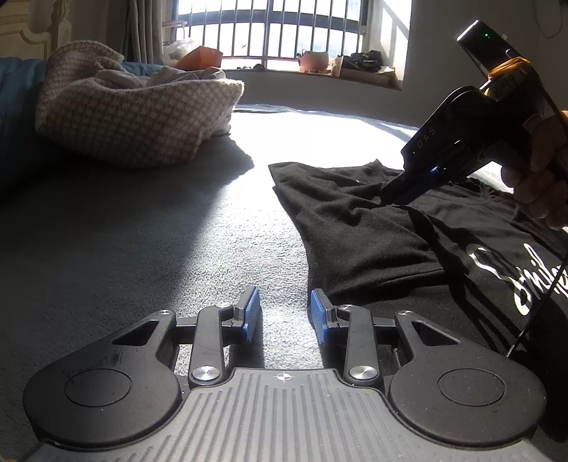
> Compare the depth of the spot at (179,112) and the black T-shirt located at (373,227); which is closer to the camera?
The black T-shirt located at (373,227).
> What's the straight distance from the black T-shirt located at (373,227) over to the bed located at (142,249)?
18.3 cm.
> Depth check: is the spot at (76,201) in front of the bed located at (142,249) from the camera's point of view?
No.
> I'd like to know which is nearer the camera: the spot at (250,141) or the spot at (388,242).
The spot at (388,242).
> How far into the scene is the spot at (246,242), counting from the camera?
20.0 cm.
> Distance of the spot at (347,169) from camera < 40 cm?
Yes.
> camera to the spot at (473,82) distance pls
116.5 cm.
